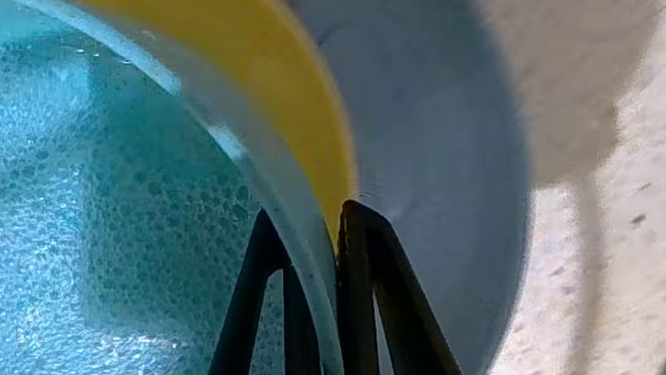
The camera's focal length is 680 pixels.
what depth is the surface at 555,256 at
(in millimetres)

204mm

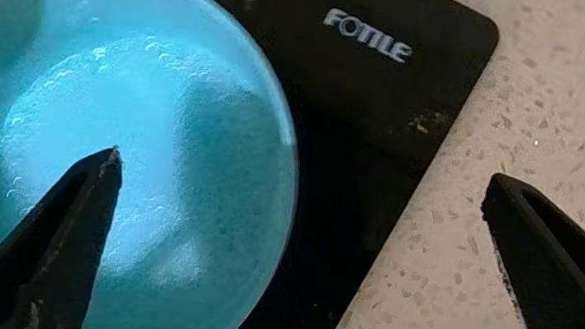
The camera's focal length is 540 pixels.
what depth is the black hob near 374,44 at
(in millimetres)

195mm

